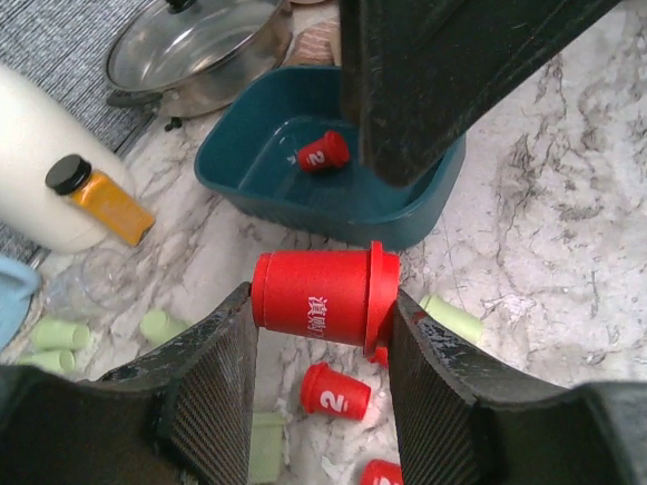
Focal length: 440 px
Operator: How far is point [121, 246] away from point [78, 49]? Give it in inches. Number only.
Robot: 11.8
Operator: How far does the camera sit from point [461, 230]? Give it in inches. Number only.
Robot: 14.0
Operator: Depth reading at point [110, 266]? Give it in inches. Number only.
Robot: 18.5
